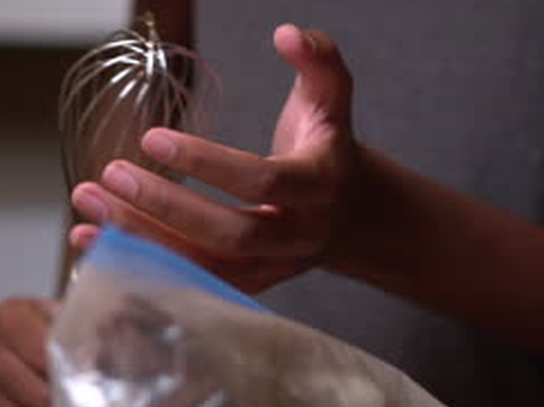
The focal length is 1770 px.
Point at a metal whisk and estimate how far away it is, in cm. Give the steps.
Location: (129, 100)
Edges: (61, 149), (196, 55)
Size in pixels = √((196 − 61)² + (149 − 55)²) = 165 px
True size ≈ 8.3 cm
Distance = focal length × true size / size in pixels = 1770 × 8.3 / 165 = 89.0 cm
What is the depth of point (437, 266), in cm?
91.1
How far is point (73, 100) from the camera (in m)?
0.92
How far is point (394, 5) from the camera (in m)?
1.01
